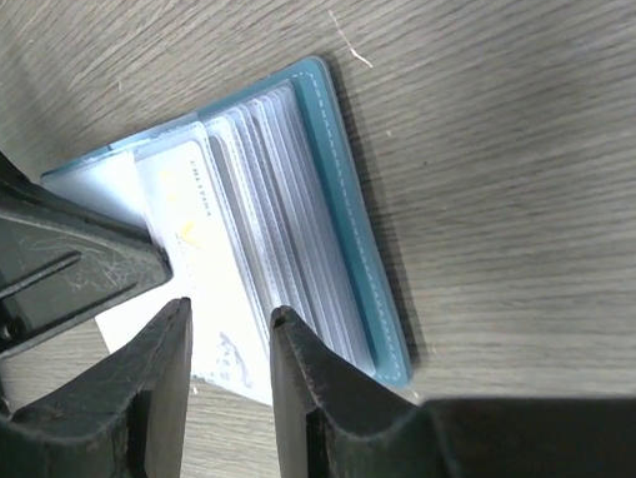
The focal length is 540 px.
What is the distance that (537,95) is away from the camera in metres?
0.134

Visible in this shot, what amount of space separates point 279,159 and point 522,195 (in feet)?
0.216

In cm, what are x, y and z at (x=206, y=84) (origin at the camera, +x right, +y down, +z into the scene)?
(-4.0, -5.5, 18.8)

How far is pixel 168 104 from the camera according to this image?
0.202 meters

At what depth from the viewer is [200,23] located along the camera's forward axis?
7.13 inches

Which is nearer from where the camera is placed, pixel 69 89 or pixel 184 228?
pixel 184 228

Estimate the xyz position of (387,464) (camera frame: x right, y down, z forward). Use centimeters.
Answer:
(0.6, 1.9, 4.6)

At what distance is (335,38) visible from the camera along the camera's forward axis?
0.514 feet

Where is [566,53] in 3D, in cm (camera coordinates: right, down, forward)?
(5.4, -4.1, 12.9)

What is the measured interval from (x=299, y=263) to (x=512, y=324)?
61 mm

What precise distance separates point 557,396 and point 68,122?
22.4 centimetres

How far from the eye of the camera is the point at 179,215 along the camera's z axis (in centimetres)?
18.0

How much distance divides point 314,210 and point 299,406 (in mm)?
88

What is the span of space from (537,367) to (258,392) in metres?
0.086

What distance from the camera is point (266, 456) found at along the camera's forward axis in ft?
0.773

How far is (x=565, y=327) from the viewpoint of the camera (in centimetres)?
14.8

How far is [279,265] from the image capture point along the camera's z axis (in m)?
0.167

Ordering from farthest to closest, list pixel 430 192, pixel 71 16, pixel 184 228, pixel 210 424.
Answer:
pixel 210 424 > pixel 71 16 > pixel 184 228 > pixel 430 192

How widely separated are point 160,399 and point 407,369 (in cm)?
10.1

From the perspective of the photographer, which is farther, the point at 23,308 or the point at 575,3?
the point at 23,308

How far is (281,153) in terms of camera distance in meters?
0.160

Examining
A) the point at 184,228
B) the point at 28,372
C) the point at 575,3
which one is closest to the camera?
the point at 575,3

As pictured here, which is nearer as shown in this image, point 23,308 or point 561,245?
point 561,245
